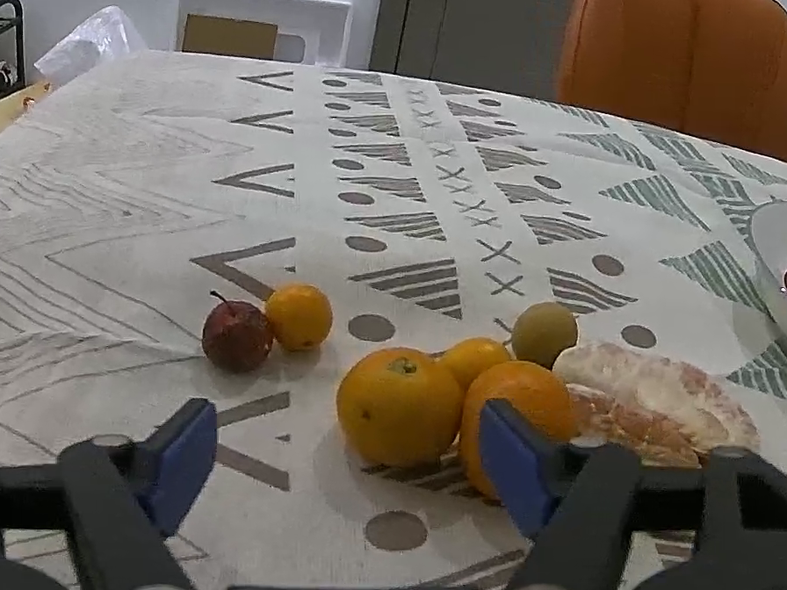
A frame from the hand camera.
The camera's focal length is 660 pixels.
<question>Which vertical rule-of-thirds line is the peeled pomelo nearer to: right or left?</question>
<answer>Right.</answer>
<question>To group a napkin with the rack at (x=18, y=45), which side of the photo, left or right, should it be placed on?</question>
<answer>Left.</answer>
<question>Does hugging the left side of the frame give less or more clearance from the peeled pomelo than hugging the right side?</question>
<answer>More.</answer>
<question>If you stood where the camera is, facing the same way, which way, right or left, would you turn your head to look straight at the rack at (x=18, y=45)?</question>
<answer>Left.</answer>
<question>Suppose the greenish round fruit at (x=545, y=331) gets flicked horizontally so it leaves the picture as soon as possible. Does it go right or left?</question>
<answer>Right.</answer>
